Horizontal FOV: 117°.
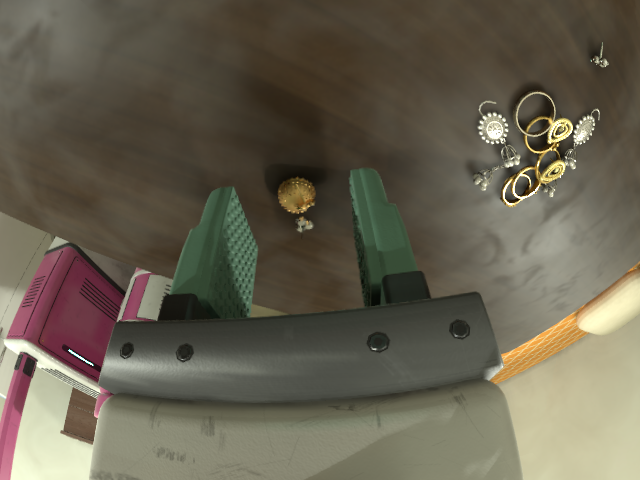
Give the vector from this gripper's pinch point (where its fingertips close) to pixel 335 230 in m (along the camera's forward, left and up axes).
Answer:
(0.034, -0.017, -0.006)

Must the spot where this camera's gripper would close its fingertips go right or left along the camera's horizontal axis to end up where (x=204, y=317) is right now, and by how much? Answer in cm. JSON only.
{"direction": "left", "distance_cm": 2.5}

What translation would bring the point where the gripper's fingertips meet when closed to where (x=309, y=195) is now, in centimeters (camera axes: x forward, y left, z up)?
(0.8, -0.4, 0.8)

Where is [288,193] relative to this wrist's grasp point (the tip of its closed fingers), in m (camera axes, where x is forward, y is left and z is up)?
(0.005, 0.005, 0.009)

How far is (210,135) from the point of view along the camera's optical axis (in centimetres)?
12.1

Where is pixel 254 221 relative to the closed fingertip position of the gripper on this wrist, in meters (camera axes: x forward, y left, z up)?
(0.027, 0.025, -0.002)

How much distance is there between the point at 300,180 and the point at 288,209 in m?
0.014

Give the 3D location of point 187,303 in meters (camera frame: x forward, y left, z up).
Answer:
(0.080, 0.036, -0.017)

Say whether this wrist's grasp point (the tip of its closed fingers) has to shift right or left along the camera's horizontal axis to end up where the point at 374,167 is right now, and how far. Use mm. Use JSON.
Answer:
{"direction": "right", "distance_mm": 33}

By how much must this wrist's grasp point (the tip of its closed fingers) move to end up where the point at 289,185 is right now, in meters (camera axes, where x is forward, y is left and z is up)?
(0.006, 0.005, 0.013)

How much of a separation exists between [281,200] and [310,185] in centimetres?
1.5

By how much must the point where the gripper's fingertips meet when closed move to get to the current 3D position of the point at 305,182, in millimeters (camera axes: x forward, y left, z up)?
(8, -2, 14)

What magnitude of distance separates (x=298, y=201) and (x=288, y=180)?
0.011 meters

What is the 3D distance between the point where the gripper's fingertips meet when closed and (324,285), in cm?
8.2

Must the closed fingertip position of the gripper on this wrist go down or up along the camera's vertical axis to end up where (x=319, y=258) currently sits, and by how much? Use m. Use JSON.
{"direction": "down", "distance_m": 0.022}

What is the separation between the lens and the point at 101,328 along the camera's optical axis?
68.5 cm

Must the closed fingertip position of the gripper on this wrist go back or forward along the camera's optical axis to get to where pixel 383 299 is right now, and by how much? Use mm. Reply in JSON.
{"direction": "back", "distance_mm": 52}

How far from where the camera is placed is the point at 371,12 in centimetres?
8.7

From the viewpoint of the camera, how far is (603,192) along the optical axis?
0.146 m

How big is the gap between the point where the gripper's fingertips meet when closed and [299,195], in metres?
0.009
